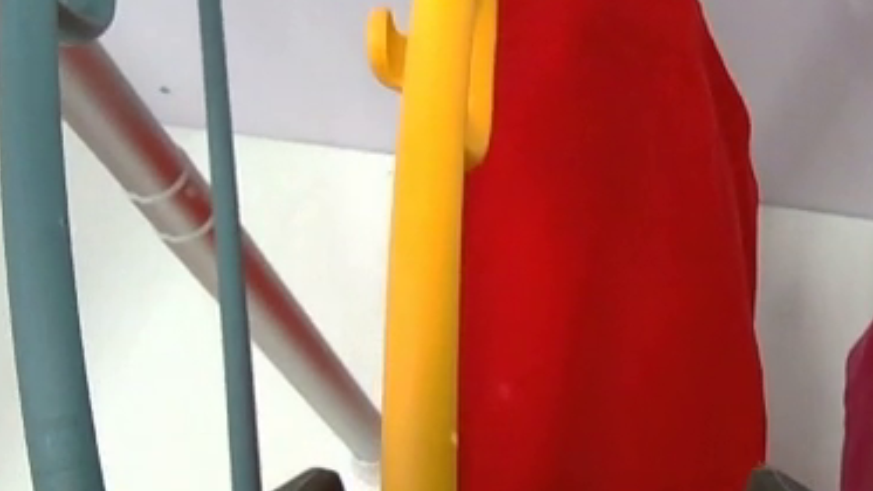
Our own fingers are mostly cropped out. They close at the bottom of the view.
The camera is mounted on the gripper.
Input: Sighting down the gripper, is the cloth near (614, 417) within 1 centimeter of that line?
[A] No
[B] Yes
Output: A
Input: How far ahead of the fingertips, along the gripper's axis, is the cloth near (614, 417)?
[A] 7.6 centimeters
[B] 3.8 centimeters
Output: B
